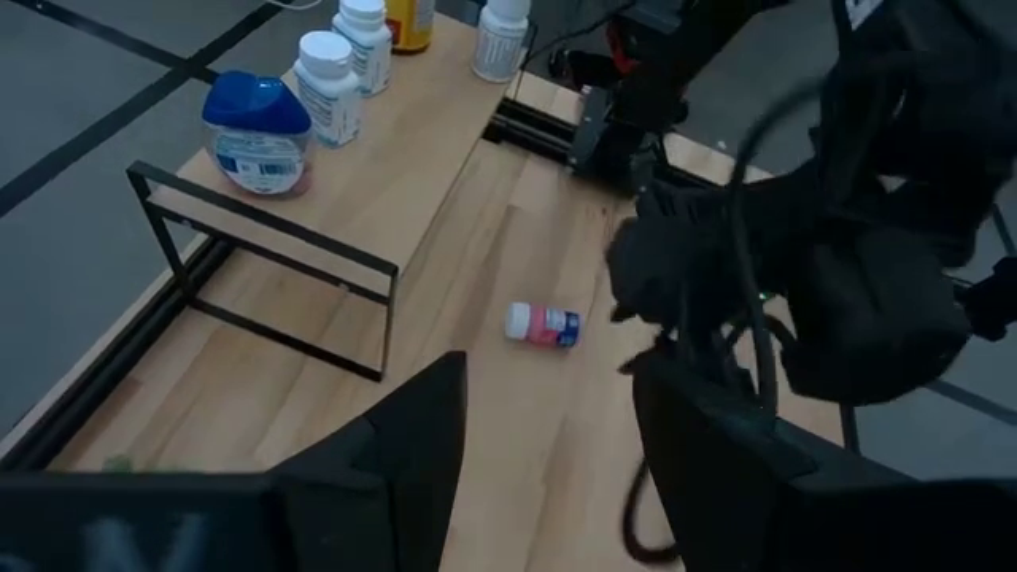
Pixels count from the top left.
Can you tell whether the purple-labelled bottle at column 542, row 324 is broader than 78mm? Return JSON.
Answer:
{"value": false}
Please estimate the real-world length of the purple-labelled bottle at column 542, row 324, taking its longest visible dimension. (Unit: millimetres) Return JSON.
Answer:
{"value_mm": 81}
